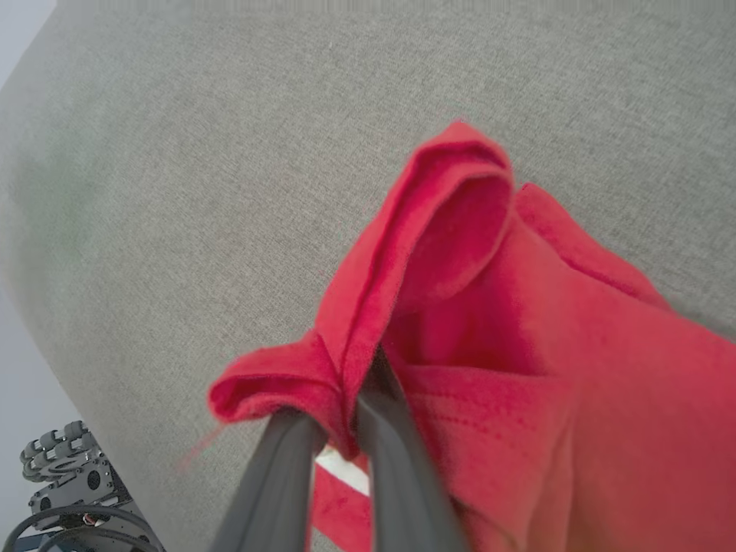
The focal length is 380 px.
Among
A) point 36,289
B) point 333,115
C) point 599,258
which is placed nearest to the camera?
point 599,258

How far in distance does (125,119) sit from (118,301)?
0.433 ft

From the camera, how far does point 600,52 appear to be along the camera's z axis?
16.7 cm

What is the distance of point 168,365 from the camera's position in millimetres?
205

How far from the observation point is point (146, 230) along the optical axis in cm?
22.5

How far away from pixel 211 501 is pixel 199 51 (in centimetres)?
27.3

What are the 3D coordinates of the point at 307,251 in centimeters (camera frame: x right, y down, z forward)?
(-3.0, -1.2, 18.3)

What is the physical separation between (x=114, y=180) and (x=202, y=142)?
0.079 meters

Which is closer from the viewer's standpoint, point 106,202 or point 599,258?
point 599,258

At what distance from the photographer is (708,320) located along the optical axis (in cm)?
13.4

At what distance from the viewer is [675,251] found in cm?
14.1

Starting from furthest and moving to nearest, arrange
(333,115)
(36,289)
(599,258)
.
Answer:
(36,289) > (333,115) > (599,258)

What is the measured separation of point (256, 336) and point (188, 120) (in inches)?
5.77

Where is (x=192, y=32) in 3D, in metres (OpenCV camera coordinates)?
(-0.122, -0.170, 0.249)

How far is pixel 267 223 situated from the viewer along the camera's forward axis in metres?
0.193

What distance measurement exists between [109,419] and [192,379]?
74 millimetres

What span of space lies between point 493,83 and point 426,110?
1.23 inches

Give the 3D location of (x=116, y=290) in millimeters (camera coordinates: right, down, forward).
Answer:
(-162, 9, 229)

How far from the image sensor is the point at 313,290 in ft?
0.583

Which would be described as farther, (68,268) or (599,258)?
(68,268)

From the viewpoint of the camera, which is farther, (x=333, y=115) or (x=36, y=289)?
(x=36, y=289)

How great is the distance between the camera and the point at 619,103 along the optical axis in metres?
0.159

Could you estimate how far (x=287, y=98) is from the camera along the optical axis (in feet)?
0.676
